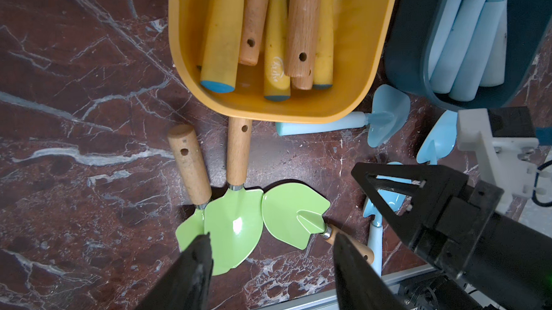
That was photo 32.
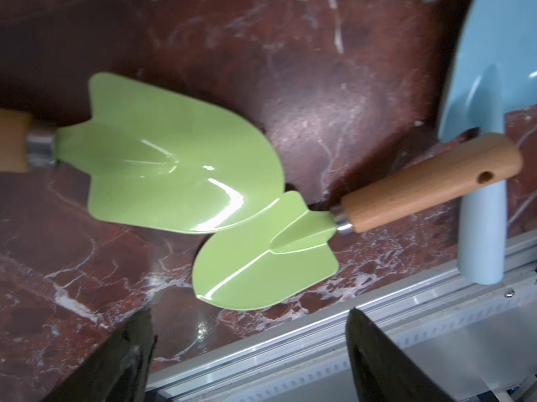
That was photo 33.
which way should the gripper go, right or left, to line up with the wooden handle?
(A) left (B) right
B
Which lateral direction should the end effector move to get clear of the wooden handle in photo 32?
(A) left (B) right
B
